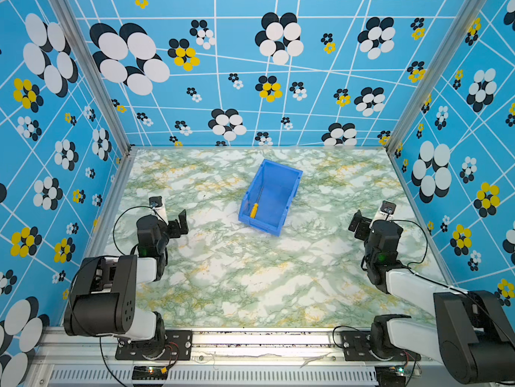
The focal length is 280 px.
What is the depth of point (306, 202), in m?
1.047
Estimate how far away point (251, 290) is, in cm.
84.7
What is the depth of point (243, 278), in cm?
87.1
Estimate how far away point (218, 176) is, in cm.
113.1
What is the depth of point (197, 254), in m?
0.919
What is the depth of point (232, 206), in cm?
104.6
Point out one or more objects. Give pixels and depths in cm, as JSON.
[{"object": "blue plastic bin", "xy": [273, 187], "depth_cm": 108.4}]
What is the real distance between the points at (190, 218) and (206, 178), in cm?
19.3
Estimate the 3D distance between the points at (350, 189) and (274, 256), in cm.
42.0
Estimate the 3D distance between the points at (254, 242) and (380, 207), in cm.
41.1
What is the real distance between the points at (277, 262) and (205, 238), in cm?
25.8
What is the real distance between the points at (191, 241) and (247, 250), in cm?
19.4
